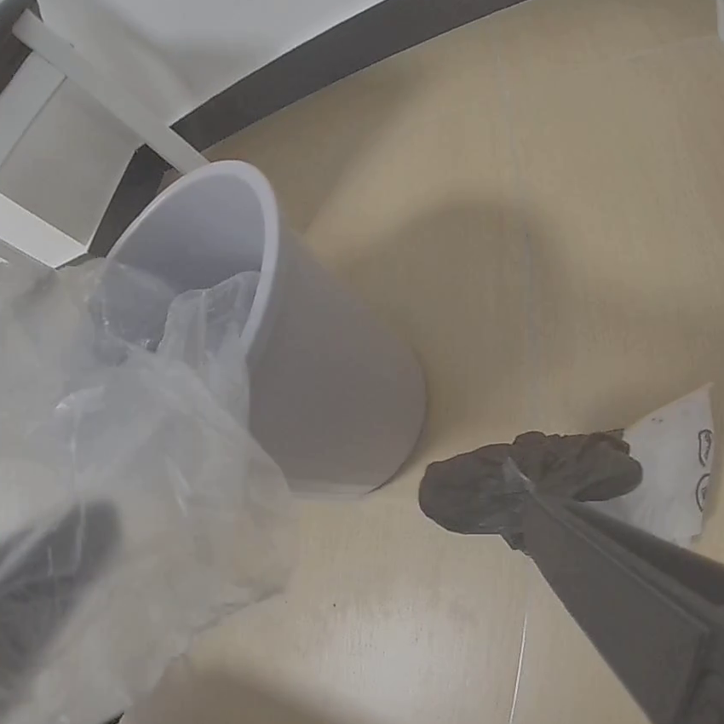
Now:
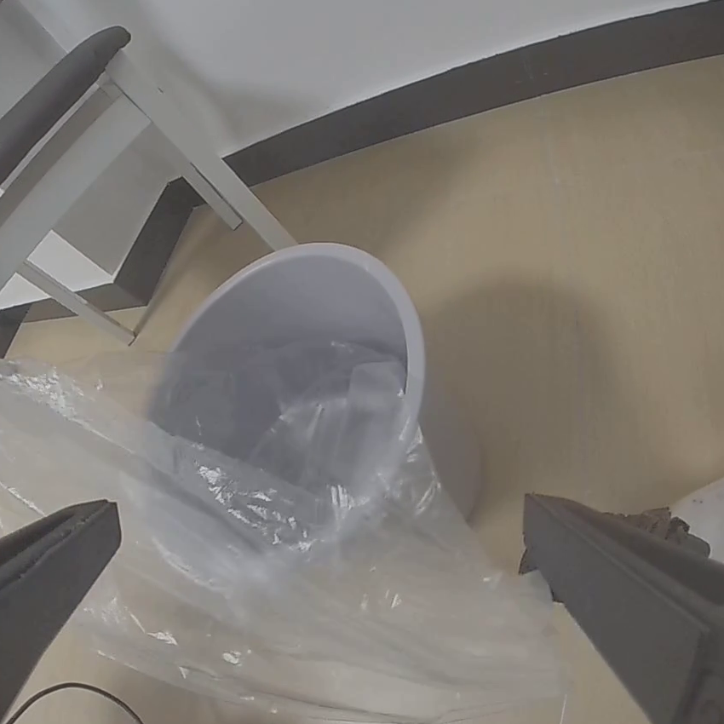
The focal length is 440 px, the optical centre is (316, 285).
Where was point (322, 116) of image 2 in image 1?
[271, 61]
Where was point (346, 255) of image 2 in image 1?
[230, 169]
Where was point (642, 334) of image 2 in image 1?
[597, 242]
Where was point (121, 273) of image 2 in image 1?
[94, 243]
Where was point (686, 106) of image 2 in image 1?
[643, 6]
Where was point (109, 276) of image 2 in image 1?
[82, 247]
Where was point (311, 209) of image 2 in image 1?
[268, 156]
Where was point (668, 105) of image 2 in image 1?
[623, 7]
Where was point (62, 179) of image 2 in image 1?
out of view
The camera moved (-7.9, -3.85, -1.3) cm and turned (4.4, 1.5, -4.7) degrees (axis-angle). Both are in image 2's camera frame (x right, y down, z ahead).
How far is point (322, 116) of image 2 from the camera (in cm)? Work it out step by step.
In image 1: (271, 61)
Lens distortion: too large to triangulate
Depth: about 76.8 cm
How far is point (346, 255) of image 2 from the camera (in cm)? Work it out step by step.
In image 1: (230, 169)
Lens distortion: small
Corrected for the turn = (230, 169) rotated by (-4.4, -1.5, 4.7) degrees = (228, 197)
Shift in x = 228 - 346 = -118 px
Pixels from centre = 228 - 316 = -88 px
Depth = (focal length * move right - pixels from centre * move ahead) / shift = (440 * (-7.9) - (-88) * (-1.3)) / (-118) = (-3476 - 114.4) / (-118) = -3590.4 / (-118) = 30.4 cm
